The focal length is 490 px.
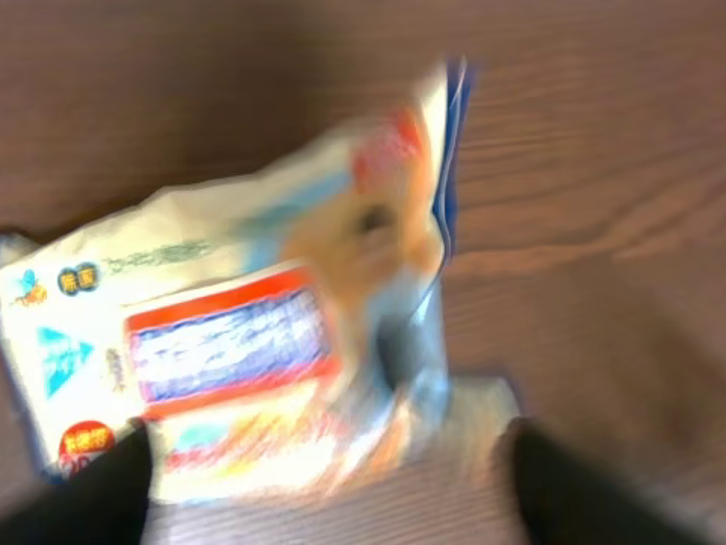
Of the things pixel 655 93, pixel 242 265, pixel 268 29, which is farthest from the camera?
pixel 655 93

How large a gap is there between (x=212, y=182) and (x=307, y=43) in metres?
0.10

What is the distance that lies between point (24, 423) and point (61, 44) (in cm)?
18.4

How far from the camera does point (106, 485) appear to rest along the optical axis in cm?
8.1

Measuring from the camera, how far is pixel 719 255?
37.1 cm

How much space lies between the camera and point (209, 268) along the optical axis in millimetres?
214

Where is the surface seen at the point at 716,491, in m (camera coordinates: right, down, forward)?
(0.243, 0.151, 0.353)

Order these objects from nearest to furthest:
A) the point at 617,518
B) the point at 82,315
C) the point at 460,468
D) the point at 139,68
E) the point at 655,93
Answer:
the point at 617,518 → the point at 82,315 → the point at 139,68 → the point at 460,468 → the point at 655,93

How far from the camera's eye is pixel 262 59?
0.27m

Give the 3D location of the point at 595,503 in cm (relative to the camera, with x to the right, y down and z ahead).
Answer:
(3.1, 3.0, 6.7)

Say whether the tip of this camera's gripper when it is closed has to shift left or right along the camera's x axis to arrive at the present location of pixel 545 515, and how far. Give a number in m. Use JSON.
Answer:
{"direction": "right", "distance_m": 0.037}

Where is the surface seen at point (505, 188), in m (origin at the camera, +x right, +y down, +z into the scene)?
(0.088, -0.052, 0.313)

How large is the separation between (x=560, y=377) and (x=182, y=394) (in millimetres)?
230

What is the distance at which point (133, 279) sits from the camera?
0.20m

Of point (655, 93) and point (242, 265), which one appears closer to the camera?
point (242, 265)

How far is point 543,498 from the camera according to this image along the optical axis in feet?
0.26

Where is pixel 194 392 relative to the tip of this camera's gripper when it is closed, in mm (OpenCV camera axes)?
(-65, 18, 112)

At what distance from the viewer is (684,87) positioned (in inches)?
14.62

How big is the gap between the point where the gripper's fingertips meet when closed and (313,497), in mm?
186

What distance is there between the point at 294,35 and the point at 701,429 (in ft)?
1.22

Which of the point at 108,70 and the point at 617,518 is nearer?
the point at 617,518

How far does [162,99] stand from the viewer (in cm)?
24.6

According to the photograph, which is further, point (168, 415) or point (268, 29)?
point (268, 29)

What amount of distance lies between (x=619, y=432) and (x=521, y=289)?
0.385 ft

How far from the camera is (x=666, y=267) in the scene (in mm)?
353

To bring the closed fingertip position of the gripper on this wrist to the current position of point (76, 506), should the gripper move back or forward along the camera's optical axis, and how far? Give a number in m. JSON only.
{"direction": "back", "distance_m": 0.022}

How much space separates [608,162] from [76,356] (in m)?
0.34
